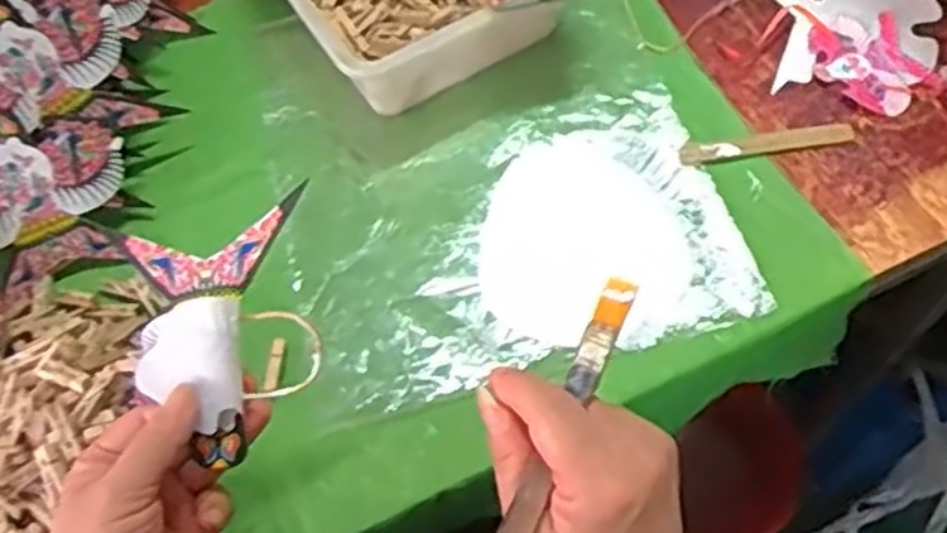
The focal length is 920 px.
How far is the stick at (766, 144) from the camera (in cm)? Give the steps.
Edges: (678, 156), (854, 131)
Actual size ≈ 12.2 cm
Size in pixels = √((854 - 678)² + (156 - 131)²) = 178 px
Depth = focal length · actual size / size in pixels = 920 · 12.2 / 178 = 63.1 cm
